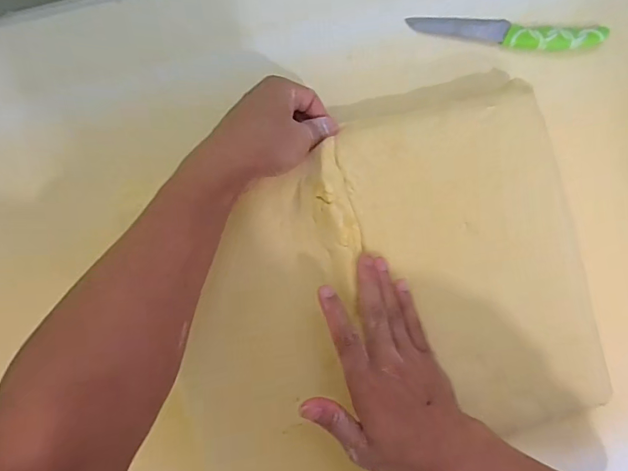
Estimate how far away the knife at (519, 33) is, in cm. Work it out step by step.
Opposite edges: (407, 25), (608, 37)
Real size across the line of sight ≈ 19.6 cm
Size in the image = sqrt((608 - 407)^2 + (37 - 25)^2) = 201 px
Focal length ≈ 410 px
Distance from the camera = focal length * real size / size in the image = 410 * 19.6 / 201 = 40.0 cm
